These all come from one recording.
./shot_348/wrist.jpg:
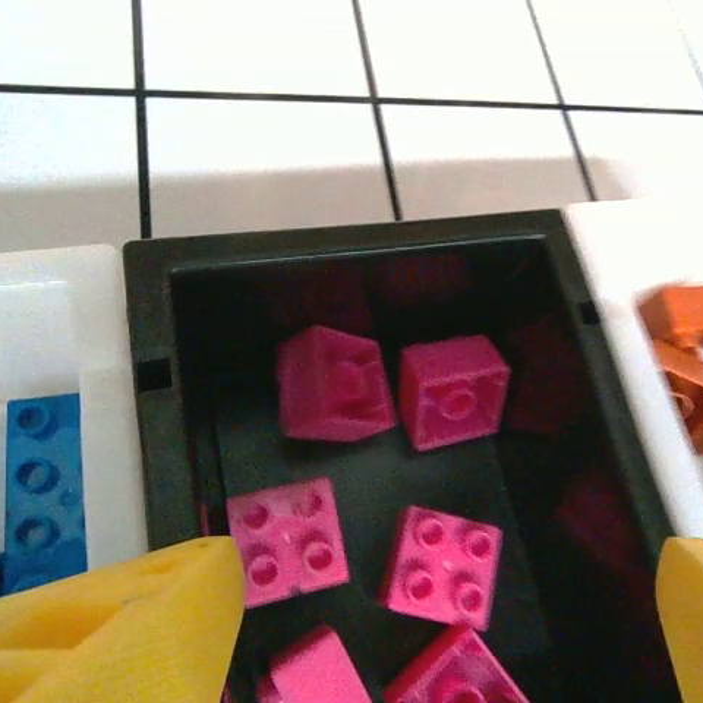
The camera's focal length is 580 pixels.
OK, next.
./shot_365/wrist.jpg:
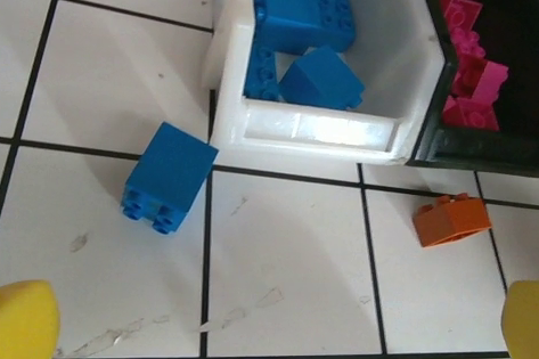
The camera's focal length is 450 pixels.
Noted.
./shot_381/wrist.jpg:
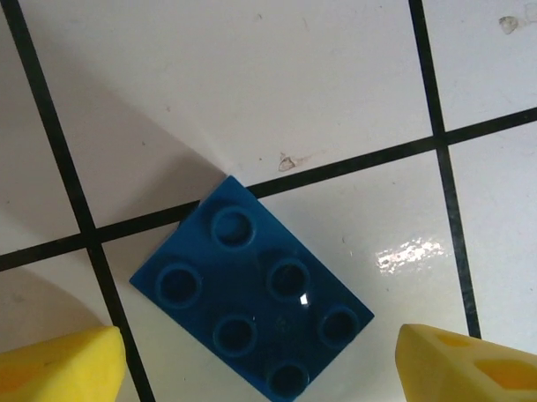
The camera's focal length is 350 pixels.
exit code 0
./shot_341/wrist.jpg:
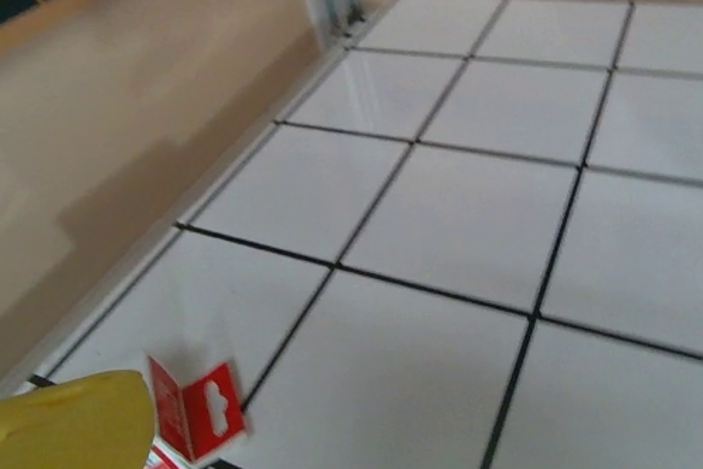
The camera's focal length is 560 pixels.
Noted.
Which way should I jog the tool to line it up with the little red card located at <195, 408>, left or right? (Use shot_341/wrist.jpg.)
left
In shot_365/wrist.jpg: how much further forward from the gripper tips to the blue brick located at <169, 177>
0.112 m
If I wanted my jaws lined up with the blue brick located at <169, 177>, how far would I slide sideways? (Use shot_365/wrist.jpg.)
left 0.050 m
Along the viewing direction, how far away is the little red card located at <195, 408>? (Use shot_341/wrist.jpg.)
0.226 m
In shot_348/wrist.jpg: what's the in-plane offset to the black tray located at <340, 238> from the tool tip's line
left 0.028 m, then up 0.033 m
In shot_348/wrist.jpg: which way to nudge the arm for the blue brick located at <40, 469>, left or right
left
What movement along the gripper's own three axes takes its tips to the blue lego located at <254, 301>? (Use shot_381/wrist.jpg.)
left 0.001 m, then up 0.013 m, then forward 0.000 m
